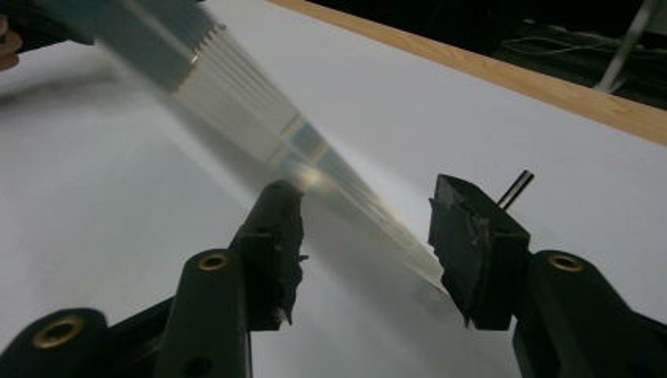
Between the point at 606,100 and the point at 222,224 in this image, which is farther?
the point at 606,100

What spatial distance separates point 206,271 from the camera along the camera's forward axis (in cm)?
6.8

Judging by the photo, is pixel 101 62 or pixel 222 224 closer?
pixel 222 224

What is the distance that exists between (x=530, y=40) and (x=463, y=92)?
1904 millimetres

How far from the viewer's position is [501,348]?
0.500ft

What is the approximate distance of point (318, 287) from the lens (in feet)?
0.588

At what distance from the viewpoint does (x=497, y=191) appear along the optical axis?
21.9 cm

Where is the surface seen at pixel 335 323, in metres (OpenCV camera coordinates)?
(0.001, 0.065, 0.165)

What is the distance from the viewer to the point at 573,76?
1540 millimetres

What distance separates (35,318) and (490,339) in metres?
0.228

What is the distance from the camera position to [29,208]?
0.236 metres

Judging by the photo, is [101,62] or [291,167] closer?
[291,167]

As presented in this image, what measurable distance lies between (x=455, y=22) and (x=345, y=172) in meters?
1.608

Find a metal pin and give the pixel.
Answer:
[516,189]

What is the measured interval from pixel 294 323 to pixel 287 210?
0.101 metres

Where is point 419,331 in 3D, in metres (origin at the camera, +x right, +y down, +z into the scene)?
(0.041, 0.067, 0.160)

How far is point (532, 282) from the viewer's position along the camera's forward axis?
0.068 m

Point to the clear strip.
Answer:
(236, 87)

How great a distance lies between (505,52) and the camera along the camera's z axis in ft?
5.730
